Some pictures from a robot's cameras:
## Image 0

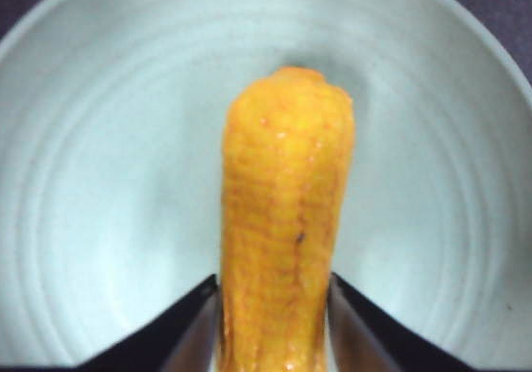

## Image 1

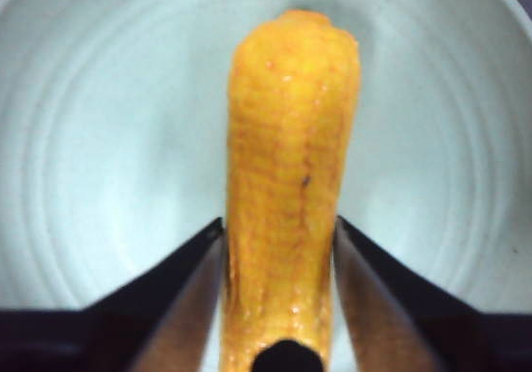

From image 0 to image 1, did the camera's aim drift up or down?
down

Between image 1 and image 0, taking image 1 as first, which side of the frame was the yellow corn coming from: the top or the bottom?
the top

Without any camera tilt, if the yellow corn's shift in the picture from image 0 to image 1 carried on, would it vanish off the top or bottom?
top

